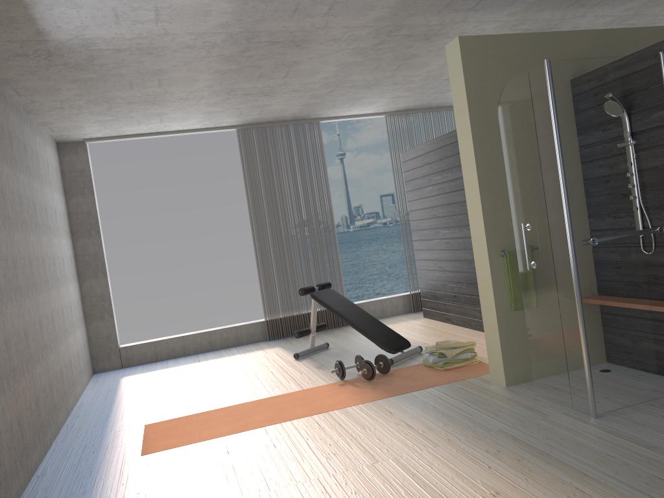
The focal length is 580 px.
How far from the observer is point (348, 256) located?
123ft

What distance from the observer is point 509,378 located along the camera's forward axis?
4.13 meters

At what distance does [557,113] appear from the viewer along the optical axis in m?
3.26

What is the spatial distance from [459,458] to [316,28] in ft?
10.0

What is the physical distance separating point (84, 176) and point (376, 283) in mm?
31130

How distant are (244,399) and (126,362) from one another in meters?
2.76

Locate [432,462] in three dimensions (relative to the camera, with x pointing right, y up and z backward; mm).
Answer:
(535, -1130, -3051)

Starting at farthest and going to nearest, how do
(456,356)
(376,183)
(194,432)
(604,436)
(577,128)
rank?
1. (376,183)
2. (456,356)
3. (194,432)
4. (577,128)
5. (604,436)

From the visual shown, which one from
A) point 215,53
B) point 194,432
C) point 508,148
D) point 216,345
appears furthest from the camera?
point 216,345

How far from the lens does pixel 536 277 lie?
3632mm

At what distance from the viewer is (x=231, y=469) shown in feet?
11.0

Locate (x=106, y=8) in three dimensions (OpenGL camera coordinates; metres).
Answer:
(-1.32, 1.41, -3.36)

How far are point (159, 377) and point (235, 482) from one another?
328 cm

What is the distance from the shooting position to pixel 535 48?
4.22 meters

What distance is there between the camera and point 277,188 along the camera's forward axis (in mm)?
7414

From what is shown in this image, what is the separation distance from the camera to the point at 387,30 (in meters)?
4.46

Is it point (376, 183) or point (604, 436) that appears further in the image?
point (376, 183)

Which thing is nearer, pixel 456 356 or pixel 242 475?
pixel 242 475

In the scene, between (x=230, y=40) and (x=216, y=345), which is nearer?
(x=230, y=40)

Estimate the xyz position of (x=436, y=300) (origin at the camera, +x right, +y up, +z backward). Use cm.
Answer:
(127, -63, -704)

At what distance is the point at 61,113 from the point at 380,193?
105 ft

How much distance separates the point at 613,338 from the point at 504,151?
52.3 inches

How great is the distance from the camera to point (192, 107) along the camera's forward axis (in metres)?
6.01
